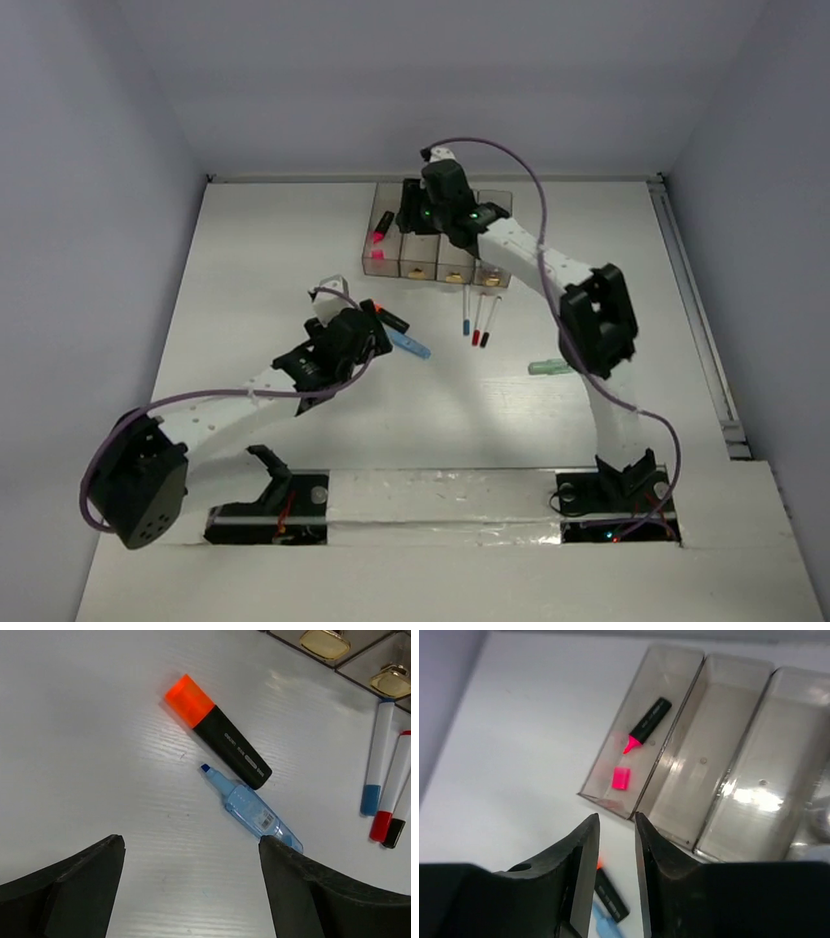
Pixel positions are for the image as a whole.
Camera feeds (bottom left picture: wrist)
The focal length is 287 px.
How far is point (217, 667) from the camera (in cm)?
23.5
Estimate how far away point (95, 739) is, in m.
0.204
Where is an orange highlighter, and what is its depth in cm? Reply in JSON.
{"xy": [218, 732], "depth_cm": 21.9}
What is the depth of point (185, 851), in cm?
22.4
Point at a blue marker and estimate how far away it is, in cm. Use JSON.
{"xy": [255, 809], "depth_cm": 23.0}
